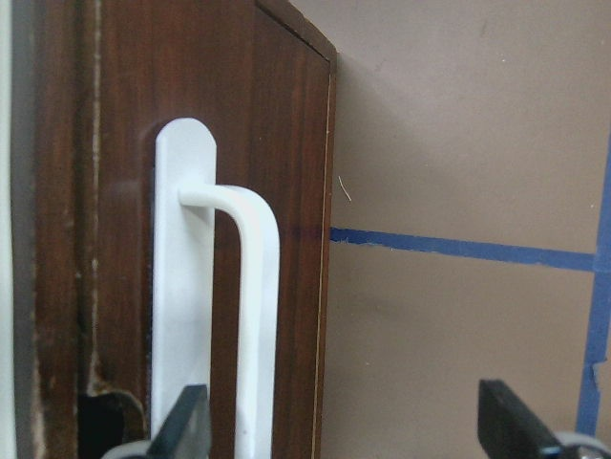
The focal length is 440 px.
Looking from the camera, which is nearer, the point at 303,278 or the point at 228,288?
the point at 228,288

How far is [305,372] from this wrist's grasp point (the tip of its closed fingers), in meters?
0.124

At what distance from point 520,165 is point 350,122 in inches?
4.23

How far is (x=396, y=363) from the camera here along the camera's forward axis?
288 mm

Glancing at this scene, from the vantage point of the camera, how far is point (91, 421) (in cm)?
12.8

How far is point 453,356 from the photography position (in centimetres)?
27.3

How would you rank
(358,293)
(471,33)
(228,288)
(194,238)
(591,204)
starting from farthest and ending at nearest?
(358,293) > (471,33) > (591,204) > (228,288) > (194,238)

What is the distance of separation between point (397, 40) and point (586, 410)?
0.244 meters

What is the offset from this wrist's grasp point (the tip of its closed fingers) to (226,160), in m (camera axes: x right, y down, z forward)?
(-0.044, -0.087, 0.017)

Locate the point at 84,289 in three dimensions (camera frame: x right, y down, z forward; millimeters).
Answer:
(-63, 17, 122)

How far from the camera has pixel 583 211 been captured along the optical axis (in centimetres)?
24.1

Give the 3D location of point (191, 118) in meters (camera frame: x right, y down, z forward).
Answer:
(-0.041, -0.037, 0.152)

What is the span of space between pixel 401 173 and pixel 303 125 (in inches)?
2.94

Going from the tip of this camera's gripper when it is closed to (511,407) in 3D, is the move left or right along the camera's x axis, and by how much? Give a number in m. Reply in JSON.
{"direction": "right", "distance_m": 0.046}

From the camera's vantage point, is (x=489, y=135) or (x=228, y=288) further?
(x=489, y=135)

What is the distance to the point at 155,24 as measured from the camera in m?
0.133

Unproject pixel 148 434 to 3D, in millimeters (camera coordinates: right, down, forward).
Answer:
(-53, 68, 144)

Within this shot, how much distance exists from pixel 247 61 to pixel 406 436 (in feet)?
0.809

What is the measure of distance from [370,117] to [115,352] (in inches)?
8.43

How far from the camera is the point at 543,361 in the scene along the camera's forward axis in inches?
9.95

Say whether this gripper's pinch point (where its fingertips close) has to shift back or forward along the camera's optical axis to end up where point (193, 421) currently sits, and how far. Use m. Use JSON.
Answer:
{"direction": "back", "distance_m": 0.034}

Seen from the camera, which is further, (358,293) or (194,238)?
(358,293)

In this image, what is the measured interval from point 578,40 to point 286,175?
6.88 inches

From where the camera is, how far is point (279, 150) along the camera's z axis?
0.221 meters

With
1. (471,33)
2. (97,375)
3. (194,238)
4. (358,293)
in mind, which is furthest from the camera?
(358,293)

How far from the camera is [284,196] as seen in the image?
0.231 m

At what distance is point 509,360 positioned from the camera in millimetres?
260
